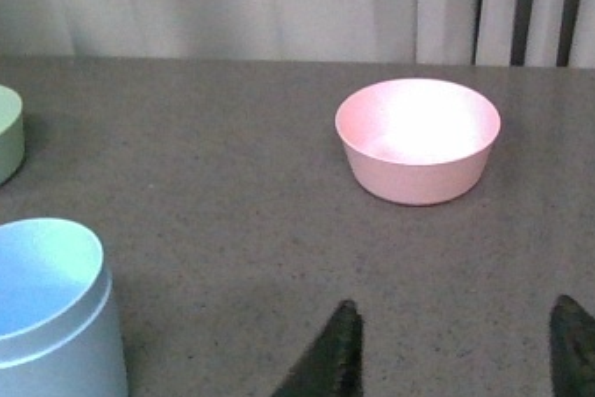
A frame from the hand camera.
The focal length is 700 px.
### Going 80 millimeters along the direction the fingers point: short of the cup at (16, 308) still?
Yes.

### The cup at (16, 308) left of the gripper?
Yes.

